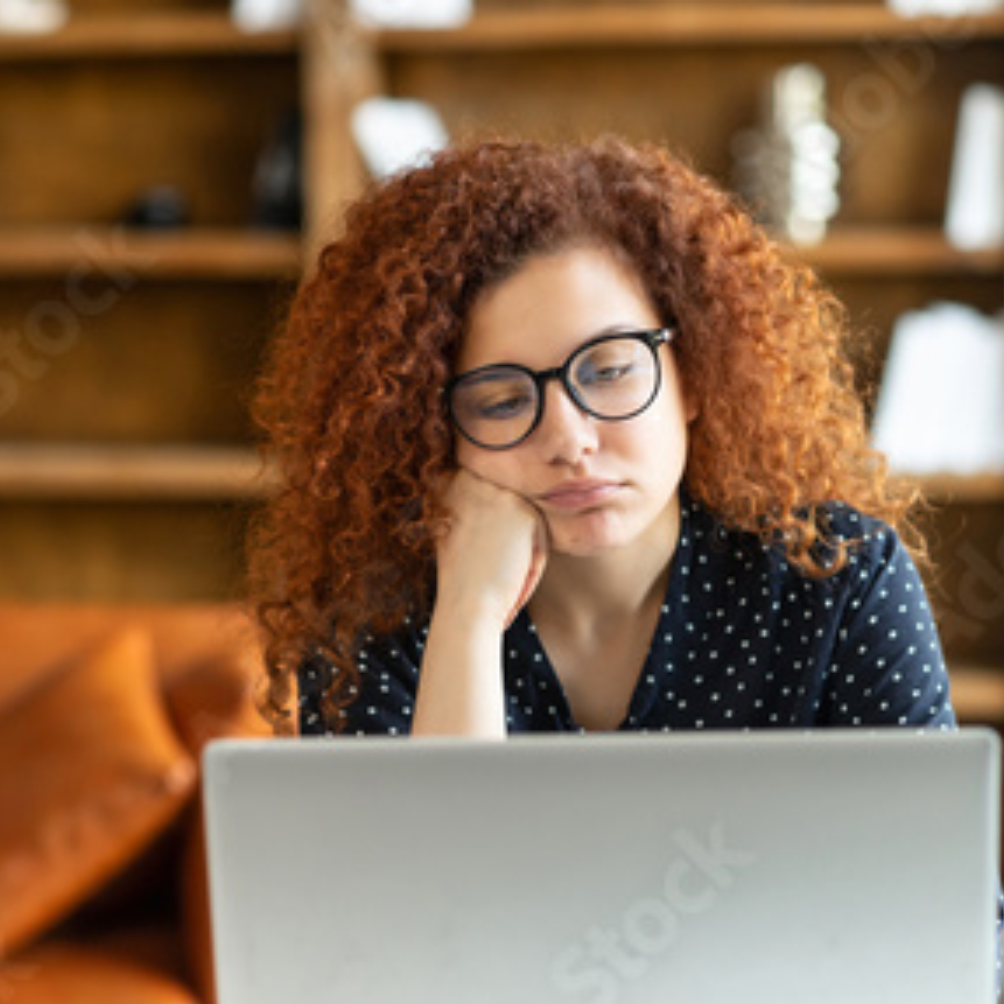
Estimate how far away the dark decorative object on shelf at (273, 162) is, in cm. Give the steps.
Opposite edges: (287, 109), (287, 230)
Real size ≈ 20.5 cm
Size in the image = 230 − 109 = 121 px
Focal length ≈ 2110 px
Depth = focal length × real size / size in the image = 2110 × 20.5 / 121 = 357.5 cm
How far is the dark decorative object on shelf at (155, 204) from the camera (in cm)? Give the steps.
Opposite edges: (123, 213), (190, 213)
Real size ≈ 11.6 cm
Size in the image = 190 − 123 = 67 px
Depth = focal length × real size / size in the image = 2110 × 11.6 / 67 = 365.3 cm
